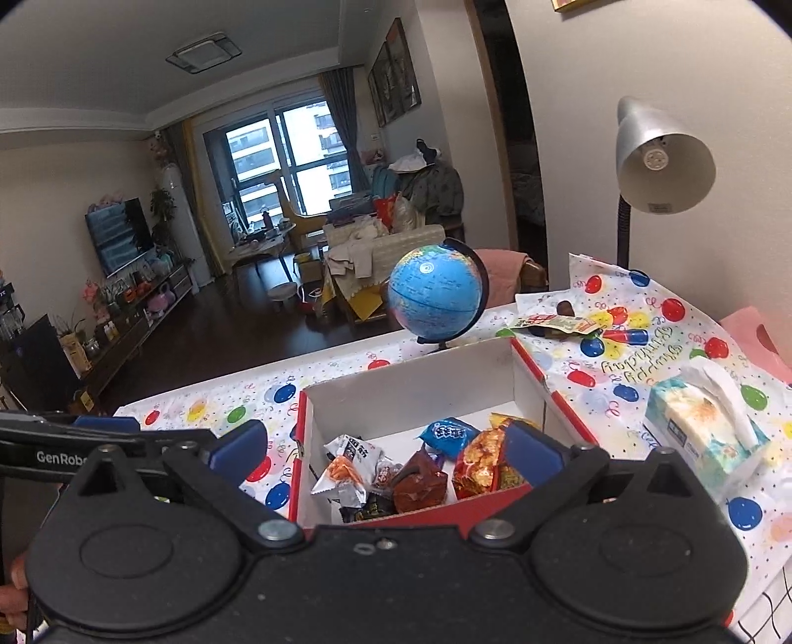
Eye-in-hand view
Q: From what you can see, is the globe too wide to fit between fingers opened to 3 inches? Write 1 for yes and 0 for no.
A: 1
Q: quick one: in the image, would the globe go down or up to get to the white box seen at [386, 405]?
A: Down.
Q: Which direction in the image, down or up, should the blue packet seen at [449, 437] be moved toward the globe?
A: Up.
